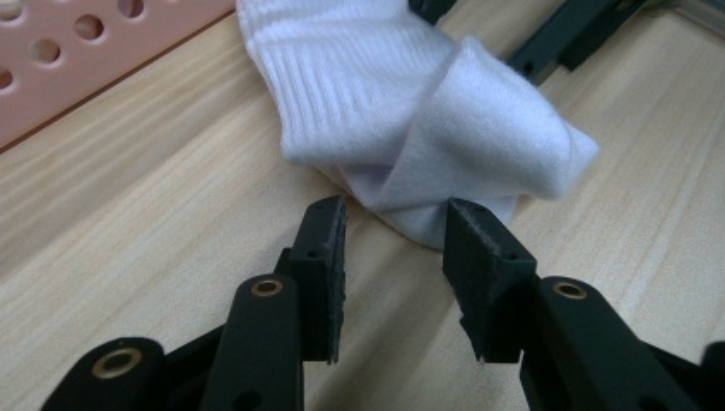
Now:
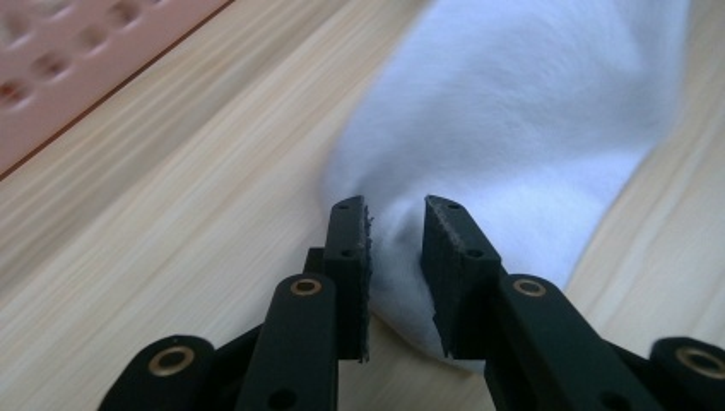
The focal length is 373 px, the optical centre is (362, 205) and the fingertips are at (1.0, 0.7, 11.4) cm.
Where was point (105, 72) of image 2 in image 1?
[59, 89]
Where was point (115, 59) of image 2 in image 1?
[74, 74]
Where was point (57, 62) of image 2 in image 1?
[4, 73]
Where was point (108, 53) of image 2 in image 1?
[67, 68]
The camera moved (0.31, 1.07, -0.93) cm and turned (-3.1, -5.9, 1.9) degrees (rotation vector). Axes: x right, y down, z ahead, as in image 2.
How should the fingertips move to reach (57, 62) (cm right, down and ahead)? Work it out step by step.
In image 1: (4, 73)
Lens distortion: too large to triangulate
Depth by eye ~ 12.5 cm
Right of the camera ~ -10.4 cm
Down from the camera ~ -4.8 cm
Offset = (right, down, depth) - fingertips = (-10.4, -4.8, 12.5) - (1.0, 0.7, 11.4) = (-11.4, -5.5, 1.1) cm
Between the fingers? no
